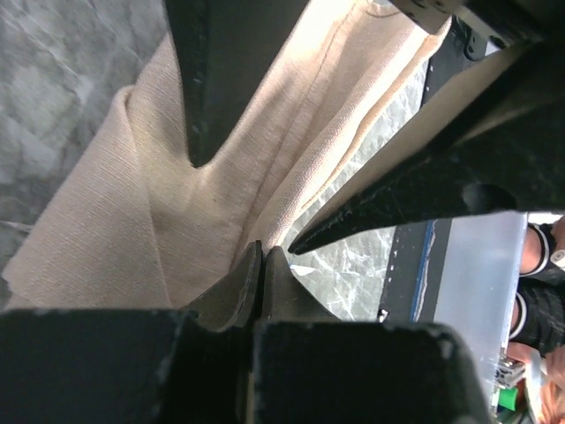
Prompt: So how far is point <383, 59> from point <173, 288> in cm?
Response: 15.3cm

Prompt: Give an estimate of the distance between point <423, 98> and point <207, 95>. Answer in cm.
Response: 29.1cm

Prompt: What's the camera depth reading for point <207, 95> in cm?
Response: 8.8cm

Prompt: Compute the depth of point <101, 262> in camera coordinates. Answer in cm.
Response: 13.5cm

Prompt: Depth of point <446, 213> from the viewer in cm?
Response: 7.1cm

Prompt: Tell me the distance from the viewpoint to point <383, 59>. Answer in cm.
Response: 17.6cm

Prompt: How far are point <446, 213> and point <244, 192> from each other in cm?
Response: 11.9cm

